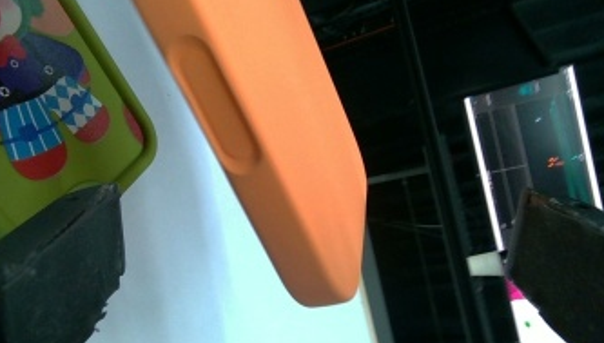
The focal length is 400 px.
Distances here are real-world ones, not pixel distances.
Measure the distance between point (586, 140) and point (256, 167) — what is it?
1.29 m

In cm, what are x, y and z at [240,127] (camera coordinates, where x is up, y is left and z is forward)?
(0.9, 1.3, 8.4)

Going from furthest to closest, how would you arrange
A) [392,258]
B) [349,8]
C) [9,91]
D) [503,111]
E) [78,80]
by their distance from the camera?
[392,258] → [349,8] → [503,111] → [78,80] → [9,91]

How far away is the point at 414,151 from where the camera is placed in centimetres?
142.4

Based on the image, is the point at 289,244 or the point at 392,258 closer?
the point at 289,244

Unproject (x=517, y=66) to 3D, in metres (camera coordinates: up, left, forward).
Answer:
(0.302, -0.616, 1.164)

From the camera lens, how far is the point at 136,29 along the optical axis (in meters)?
0.18

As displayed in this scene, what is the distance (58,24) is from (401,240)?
148.2 centimetres

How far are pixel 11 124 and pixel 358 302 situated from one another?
0.36 meters

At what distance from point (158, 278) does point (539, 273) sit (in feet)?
0.45

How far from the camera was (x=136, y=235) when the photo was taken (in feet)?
0.52

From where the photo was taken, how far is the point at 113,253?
0.257 ft

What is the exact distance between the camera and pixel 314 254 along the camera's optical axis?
94mm

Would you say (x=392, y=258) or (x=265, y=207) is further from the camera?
(x=392, y=258)

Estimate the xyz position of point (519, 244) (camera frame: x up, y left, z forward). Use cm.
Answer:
(-1.6, -4.7, 8.8)

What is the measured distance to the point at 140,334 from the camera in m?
0.15

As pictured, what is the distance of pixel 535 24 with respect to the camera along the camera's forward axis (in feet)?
4.58

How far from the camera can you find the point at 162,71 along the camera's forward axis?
7.62 inches

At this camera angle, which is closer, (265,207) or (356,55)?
(265,207)

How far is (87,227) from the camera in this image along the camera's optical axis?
0.07 m

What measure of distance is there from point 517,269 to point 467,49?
1320 millimetres

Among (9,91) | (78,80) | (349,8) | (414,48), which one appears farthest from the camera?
(349,8)

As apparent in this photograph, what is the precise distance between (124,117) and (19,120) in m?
0.04
